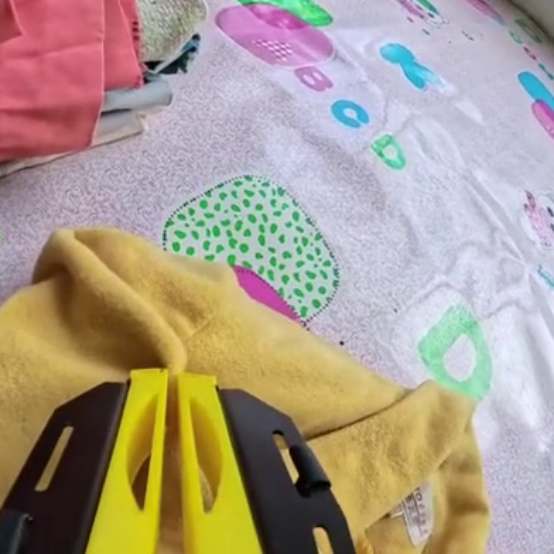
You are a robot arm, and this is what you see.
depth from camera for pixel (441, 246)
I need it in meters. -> It's roughly 0.442 meters from the lens.
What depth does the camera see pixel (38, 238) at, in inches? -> 11.7 inches.
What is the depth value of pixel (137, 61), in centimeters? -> Approximately 27.9 centimeters.
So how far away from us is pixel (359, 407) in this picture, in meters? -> About 0.263 meters from the camera.
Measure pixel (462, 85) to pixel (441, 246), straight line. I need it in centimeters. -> roughly 36.5 centimeters
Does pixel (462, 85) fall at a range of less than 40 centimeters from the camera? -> nope
